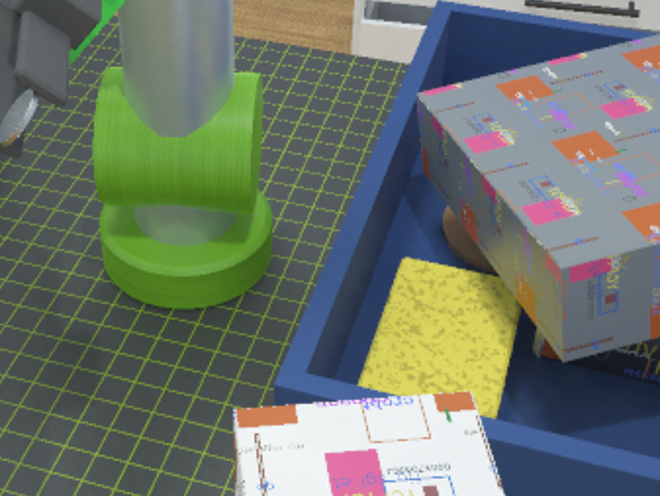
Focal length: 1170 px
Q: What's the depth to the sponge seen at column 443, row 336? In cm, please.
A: 66.4 cm.
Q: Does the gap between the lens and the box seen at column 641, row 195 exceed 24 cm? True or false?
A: True.
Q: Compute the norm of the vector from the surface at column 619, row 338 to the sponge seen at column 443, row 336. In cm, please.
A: 10.8 cm.
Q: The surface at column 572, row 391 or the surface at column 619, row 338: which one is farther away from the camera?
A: The surface at column 572, row 391.
